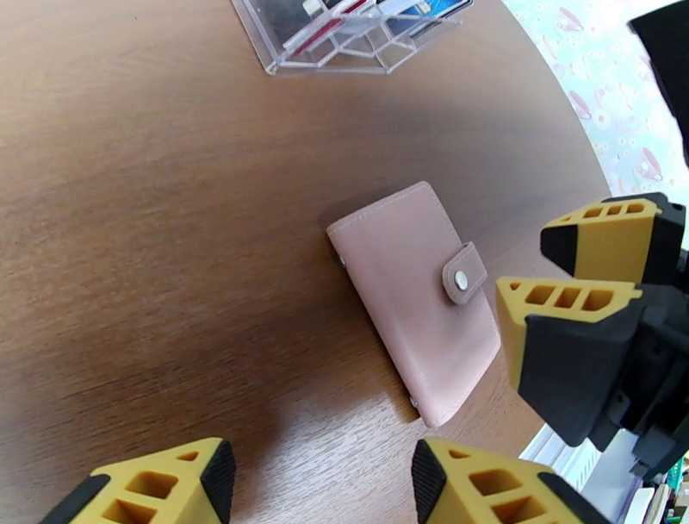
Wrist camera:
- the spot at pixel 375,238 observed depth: 6.4 in
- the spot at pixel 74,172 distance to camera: 4.5 in
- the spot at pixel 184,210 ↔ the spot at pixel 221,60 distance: 3.5 in
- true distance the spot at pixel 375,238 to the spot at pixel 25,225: 6.0 in
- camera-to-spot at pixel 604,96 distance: 17.9 in
